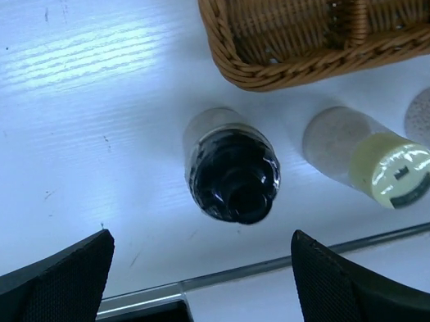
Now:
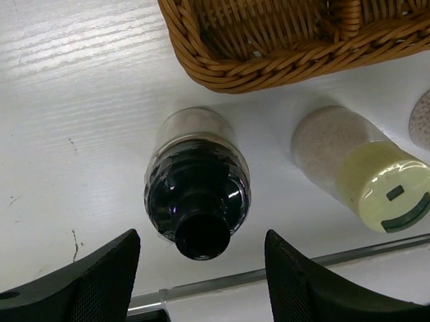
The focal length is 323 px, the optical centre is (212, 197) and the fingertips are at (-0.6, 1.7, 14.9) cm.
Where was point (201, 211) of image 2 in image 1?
[247, 182]
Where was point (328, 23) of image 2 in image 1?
[335, 34]
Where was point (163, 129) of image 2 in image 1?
[192, 126]
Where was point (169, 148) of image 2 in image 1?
[209, 137]
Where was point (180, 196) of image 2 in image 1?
[224, 174]
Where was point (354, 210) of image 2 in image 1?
[365, 191]
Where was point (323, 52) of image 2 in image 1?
[335, 56]
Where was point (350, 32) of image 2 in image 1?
[358, 40]
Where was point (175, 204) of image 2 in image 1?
[217, 183]
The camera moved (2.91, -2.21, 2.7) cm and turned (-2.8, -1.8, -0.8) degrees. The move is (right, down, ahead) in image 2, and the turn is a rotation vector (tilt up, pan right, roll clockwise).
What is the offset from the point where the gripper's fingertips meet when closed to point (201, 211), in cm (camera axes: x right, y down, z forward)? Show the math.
Match in image 1: (247, 182)
Lens distortion: small
With the camera's turn undone = (247, 182) rotated by (2.8, 1.8, 0.8) degrees = (258, 167)
Disparity in x = 258 − 201 = 57 px
Pixels from centre = 258 − 212 = 46 px
Depth = (focal length × move right − pixels from centre × move ahead) / disparity = (323 × 2.91 − 46 × 2.7) / 57 = (939.93 − 124.2) / 57 = 815.73 / 57 = 14.3 cm
Right of the camera = (x − centre x) × depth / focal length = (201 − 212) × 14.3 / 323 = -0.5 cm
Down from the camera = (y − centre y) × depth / focal length = (211 − 197) × 14.3 / 323 = 0.6 cm
Offset = (right, down, depth) − fingertips = (-0.5, 0.6, 14.3) − (-0.6, 1.7, 14.9) = (0.1, -1.1, -0.6) cm
Would closing now pinch that exact spot? maybe
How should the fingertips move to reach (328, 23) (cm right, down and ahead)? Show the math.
Match in image 1: (335, 34)
Lens distortion: small
With the camera's turn undone = (335, 34) rotated by (2.8, 1.8, 0.8) degrees = (353, 13)
Disparity in x = 353 − 328 = 25 px
Pixels from centre = 353 − 212 = 141 px
Depth = (focal length × move right − pixels from centre × move ahead) / disparity = (323 × 2.91 − 141 × 2.7) / 25 = (939.93 − 380.7) / 25 = 559.23 / 25 = 22.4 cm
Right of the camera = (x − centre x) × depth / focal length = (328 − 212) × 22.4 / 323 = 8.0 cm
Down from the camera = (y − centre y) × depth / focal length = (23 − 197) × 22.4 / 323 = -12.1 cm
Offset = (right, down, depth) − fingertips = (8.0, -12.1, 22.4) − (-0.6, 1.7, 14.9) = (8.6, -13.8, 7.5) cm
Would closing now pinch that exact spot? no
